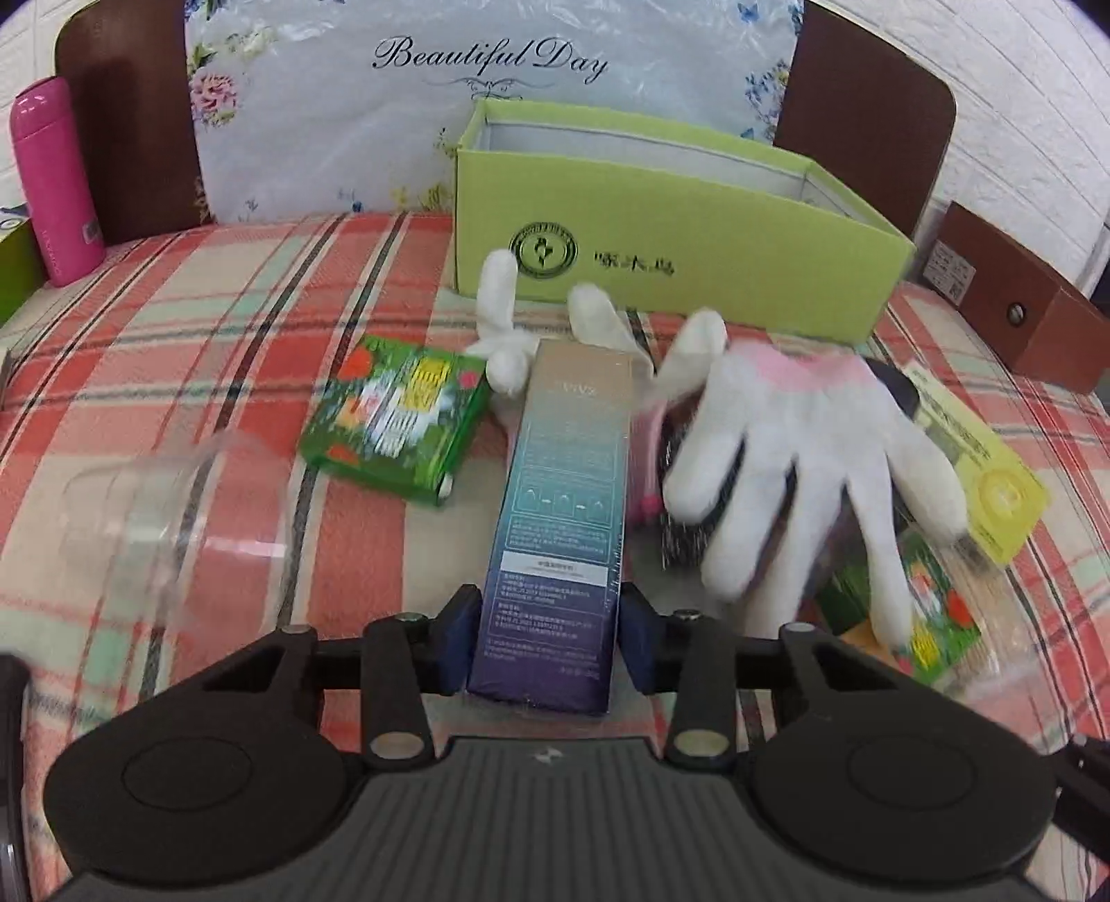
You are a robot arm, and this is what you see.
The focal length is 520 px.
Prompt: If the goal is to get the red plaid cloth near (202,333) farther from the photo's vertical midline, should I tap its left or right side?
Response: Right.

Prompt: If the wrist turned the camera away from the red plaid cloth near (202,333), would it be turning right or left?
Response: Right.

